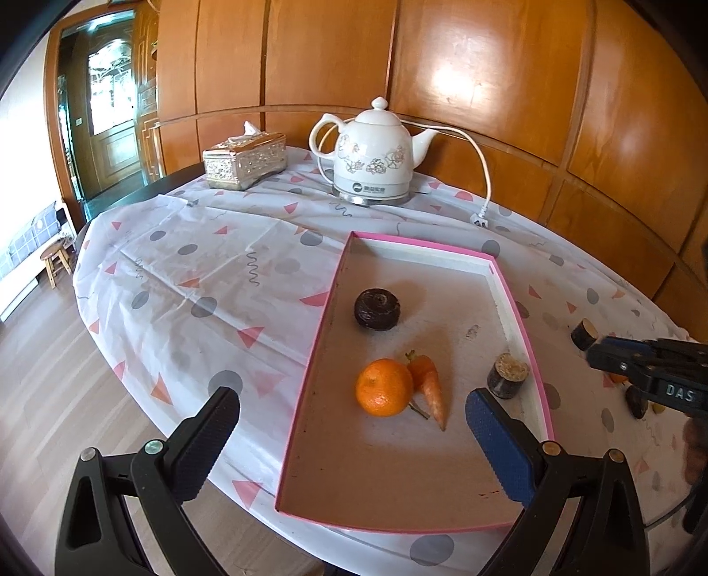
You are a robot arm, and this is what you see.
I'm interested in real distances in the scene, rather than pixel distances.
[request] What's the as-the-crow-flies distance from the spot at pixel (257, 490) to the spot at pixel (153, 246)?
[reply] Looks like 0.387 meters.
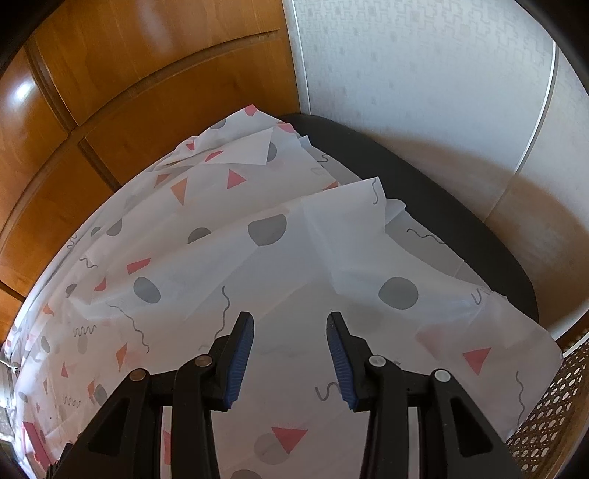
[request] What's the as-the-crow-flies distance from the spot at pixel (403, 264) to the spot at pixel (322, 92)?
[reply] Looks like 0.355 meters.
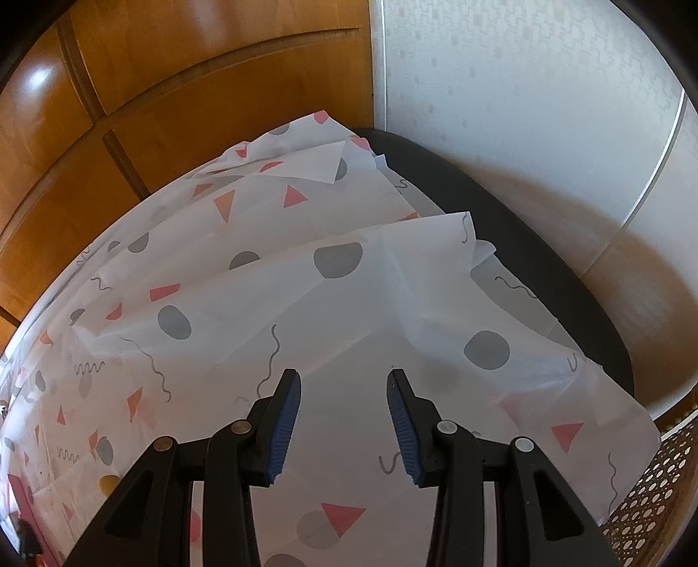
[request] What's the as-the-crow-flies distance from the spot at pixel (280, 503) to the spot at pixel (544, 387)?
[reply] Looks like 0.199 meters.
